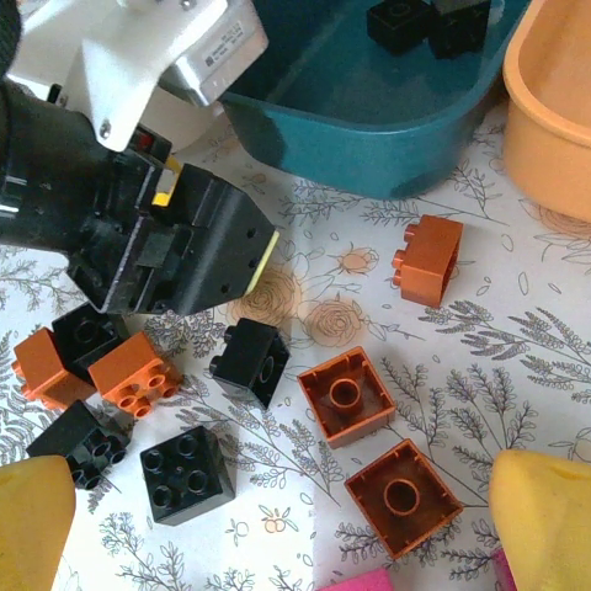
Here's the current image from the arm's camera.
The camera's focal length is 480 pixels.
Question: Is the horizontal gap from the orange tub at (x=585, y=60) to the left edge bigger than half the image width?
[1] no [2] yes
Answer: [2] yes

Question: From the camera's perspective, if the gripper moves sideways to knock the brown-orange lego at (x=424, y=267) aside, is the gripper side closest to the brown-orange lego at (x=424, y=267) its left or right?
[1] left [2] right
Answer: [2] right

Question: To centre the orange tub at (x=585, y=60), which direction would be productive to pan, left or right?
[1] right [2] left
Answer: [1] right

Question: Taking horizontal pixel position as a number rising toward the right, does the brown-orange lego at (x=424, y=267) score lower than the studs-up black lego at (x=186, y=473)?
[1] no [2] yes
Answer: [1] no

